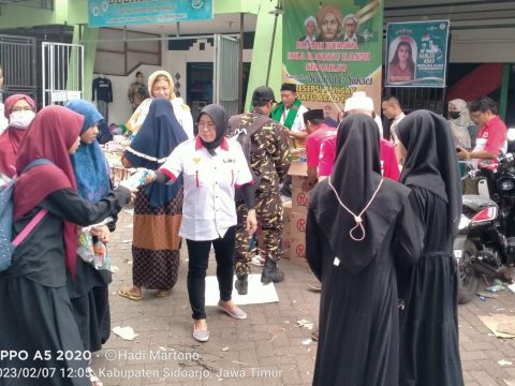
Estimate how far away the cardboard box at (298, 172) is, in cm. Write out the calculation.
Edges: (298, 160), (298, 186)
True size ~ 26.6 cm
Size in pixels = 186 - 160 = 26 px
Focal length ~ 540 px
Depth = focal length * true size / size in pixels = 540 * 26.6 / 26 = 552.5 cm
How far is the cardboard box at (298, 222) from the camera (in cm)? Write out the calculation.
Edges: (298, 212), (298, 232)
True size ~ 20.4 cm
Size in pixels = 232 - 212 = 20 px
Depth = focal length * true size / size in pixels = 540 * 20.4 / 20 = 550.8 cm
